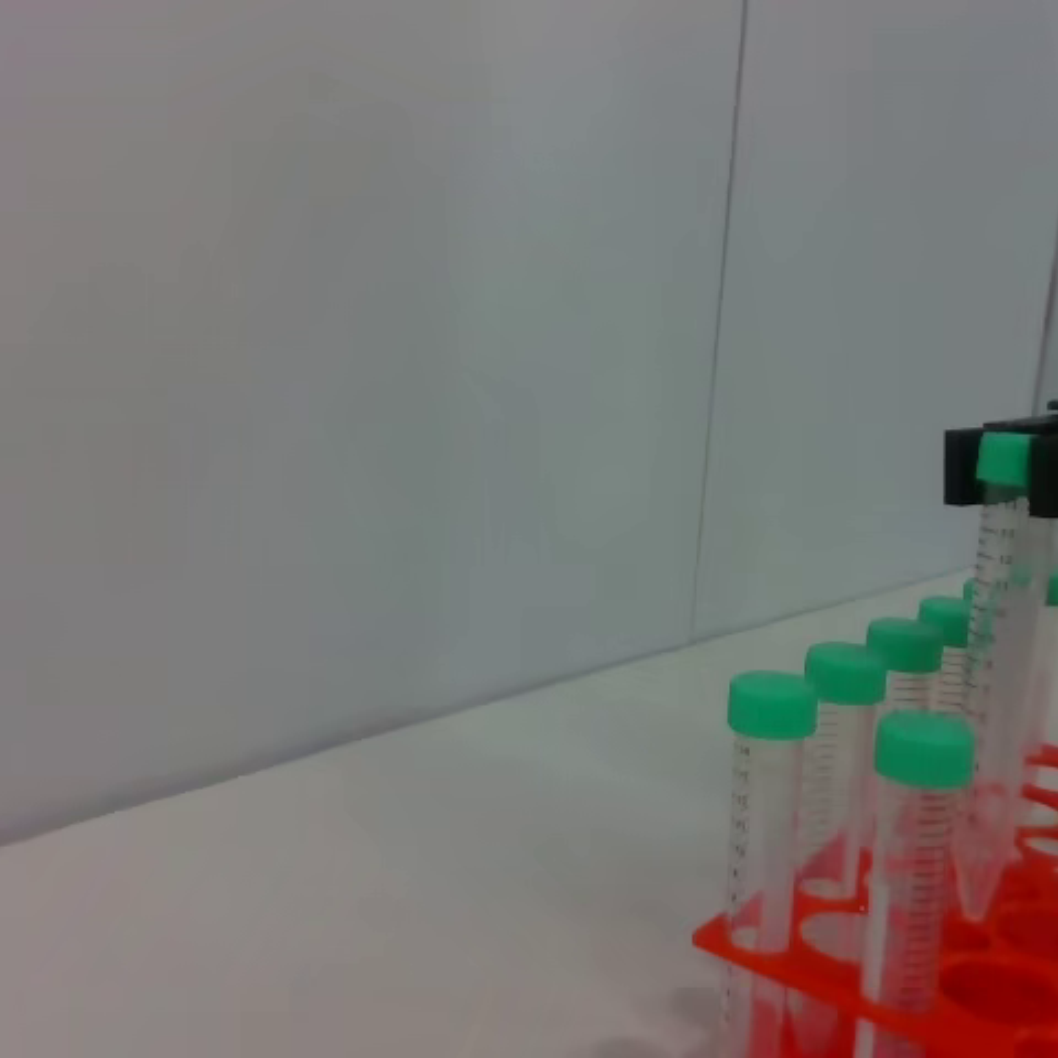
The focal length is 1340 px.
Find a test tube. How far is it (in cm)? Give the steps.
Location: (922, 748)
Edges: (908, 1010), (926, 715)
Apparent span = √((926 − 908)² + (1010 − 715)²) = 296 px
Actual span ≈ 6.8 cm
Distance from the camera = focal length × actual span / apparent span = 1340 × 6.8 / 296 = 30.8 cm
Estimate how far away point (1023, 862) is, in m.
0.384
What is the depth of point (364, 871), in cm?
47.0
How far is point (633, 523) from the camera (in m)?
0.698
